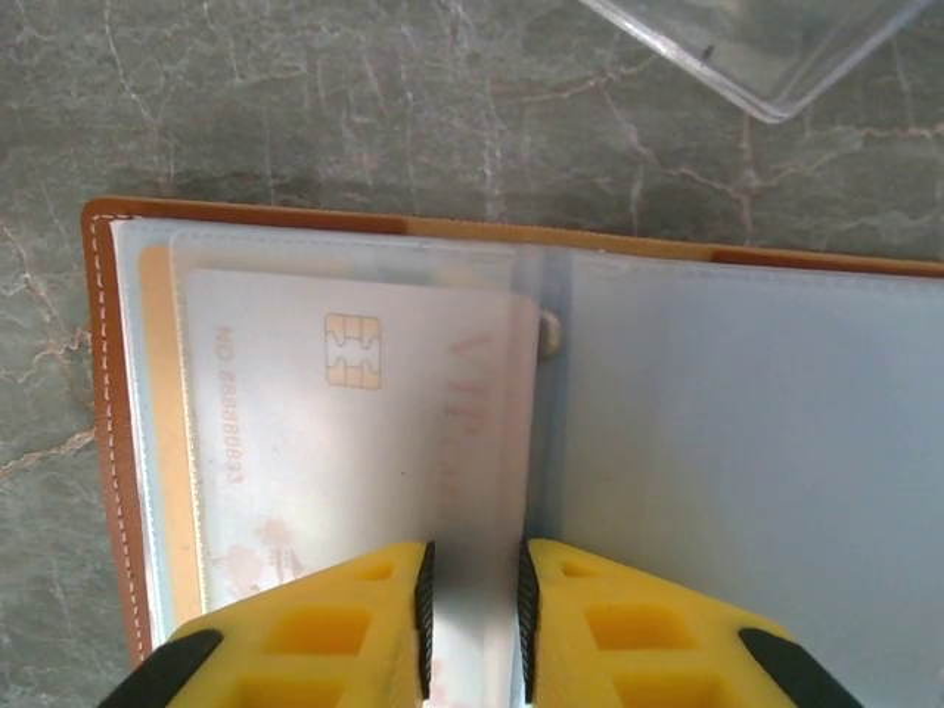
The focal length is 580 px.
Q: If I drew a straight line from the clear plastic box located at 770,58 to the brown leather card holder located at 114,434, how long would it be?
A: About 12 cm.
